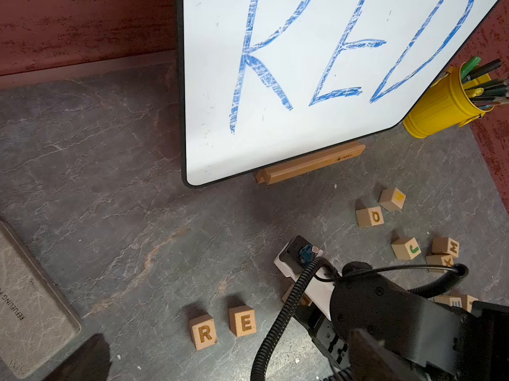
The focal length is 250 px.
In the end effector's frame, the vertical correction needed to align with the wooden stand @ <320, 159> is 2.8 cm down.
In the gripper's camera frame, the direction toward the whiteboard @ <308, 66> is up.
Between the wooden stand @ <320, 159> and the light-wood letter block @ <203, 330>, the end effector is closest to the light-wood letter block.
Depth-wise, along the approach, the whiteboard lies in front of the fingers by 22.6 cm.
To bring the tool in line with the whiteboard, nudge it right.
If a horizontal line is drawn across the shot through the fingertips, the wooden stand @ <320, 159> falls above it.
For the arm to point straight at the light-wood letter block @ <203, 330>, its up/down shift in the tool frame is 19.6 cm down.
